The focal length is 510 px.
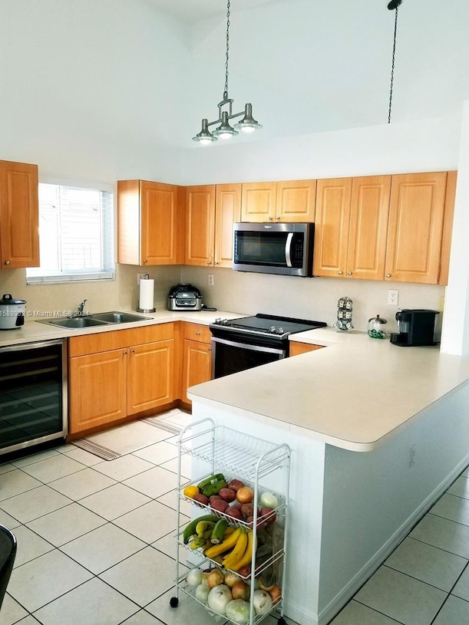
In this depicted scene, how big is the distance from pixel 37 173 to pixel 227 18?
216 cm

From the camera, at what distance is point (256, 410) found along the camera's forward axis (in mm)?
2100

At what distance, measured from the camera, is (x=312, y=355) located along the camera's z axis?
3180 millimetres

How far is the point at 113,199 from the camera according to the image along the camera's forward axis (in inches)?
182

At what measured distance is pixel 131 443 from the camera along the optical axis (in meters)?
3.96

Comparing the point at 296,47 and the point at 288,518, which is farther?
the point at 296,47

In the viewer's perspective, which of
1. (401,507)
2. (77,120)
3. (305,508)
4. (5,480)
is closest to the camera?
(305,508)

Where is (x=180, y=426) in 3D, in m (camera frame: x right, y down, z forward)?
(-0.46, 0.98, 4.34)

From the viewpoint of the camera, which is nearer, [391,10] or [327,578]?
[327,578]

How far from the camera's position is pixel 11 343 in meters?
3.39

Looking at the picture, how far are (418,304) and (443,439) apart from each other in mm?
1086

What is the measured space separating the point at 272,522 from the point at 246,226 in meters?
2.72

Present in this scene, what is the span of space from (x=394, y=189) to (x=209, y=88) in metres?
2.30

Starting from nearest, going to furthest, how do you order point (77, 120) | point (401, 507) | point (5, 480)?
point (401, 507) < point (5, 480) < point (77, 120)

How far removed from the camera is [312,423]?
197cm

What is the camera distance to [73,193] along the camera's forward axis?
4.33 metres

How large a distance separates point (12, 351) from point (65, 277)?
42.2 inches

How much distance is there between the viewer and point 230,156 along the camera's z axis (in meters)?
4.76

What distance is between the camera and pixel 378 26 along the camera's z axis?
13.1ft

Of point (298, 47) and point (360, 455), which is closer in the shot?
point (360, 455)

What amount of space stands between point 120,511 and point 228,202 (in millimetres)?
2757

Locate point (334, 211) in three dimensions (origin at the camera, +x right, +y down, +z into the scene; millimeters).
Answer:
(770, -781, 3908)

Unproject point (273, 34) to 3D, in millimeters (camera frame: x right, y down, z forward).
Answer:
(342, -2433, 4429)
